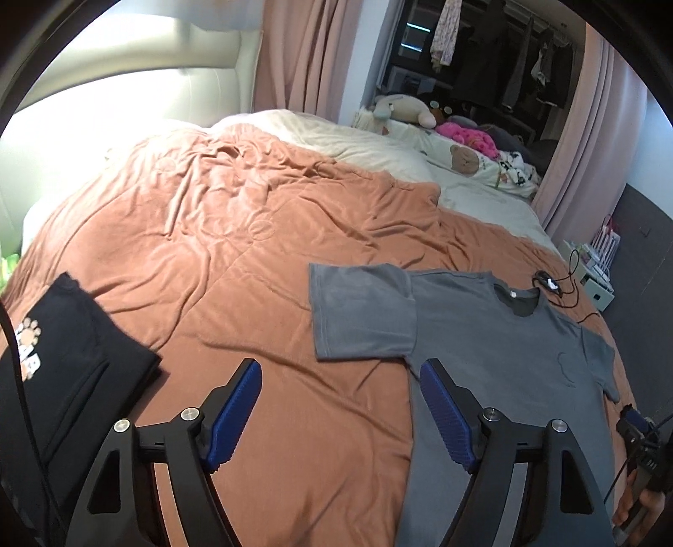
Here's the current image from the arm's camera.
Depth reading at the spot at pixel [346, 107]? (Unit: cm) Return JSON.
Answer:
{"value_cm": 119.5}
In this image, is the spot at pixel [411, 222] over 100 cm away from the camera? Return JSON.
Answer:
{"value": false}
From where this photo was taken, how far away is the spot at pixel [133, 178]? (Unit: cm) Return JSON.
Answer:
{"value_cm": 37.2}
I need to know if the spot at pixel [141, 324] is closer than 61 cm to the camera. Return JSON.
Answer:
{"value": true}
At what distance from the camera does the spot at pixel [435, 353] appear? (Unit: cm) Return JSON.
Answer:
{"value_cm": 35.7}
